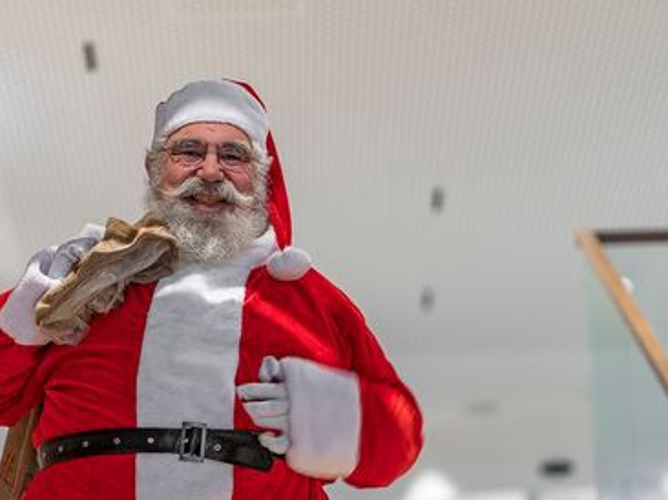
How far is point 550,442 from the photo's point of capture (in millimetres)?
15578

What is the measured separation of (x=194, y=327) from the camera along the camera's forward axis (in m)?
2.86

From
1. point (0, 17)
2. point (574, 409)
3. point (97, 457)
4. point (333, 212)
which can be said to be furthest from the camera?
point (574, 409)

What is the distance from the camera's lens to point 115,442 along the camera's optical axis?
2.77m

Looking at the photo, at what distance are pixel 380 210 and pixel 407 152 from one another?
92 cm

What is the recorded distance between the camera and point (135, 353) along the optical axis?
2.84 m

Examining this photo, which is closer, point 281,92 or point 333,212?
point 281,92

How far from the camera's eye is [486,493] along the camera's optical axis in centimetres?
1541

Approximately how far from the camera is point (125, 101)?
805cm

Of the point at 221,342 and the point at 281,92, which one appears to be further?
the point at 281,92

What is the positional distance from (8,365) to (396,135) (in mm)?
5790

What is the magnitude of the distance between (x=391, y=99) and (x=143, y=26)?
1.29 m

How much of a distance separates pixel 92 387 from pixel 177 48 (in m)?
4.81

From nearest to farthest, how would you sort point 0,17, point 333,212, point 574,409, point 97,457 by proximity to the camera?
1. point 97,457
2. point 0,17
3. point 333,212
4. point 574,409

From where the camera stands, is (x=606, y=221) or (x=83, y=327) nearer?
(x=83, y=327)

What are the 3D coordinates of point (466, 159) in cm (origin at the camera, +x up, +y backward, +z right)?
(42, -894, 61)

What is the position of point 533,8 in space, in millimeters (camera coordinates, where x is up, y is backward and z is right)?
(909, -7262, 750)

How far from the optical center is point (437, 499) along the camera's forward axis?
15.3 metres

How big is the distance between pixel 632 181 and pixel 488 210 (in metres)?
0.79

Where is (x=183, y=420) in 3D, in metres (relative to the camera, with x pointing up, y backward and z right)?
(-0.25, -2.78, -0.22)

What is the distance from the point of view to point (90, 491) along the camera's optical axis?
8.99 ft

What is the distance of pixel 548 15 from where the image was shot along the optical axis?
24.1ft

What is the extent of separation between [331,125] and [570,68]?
3.68 ft
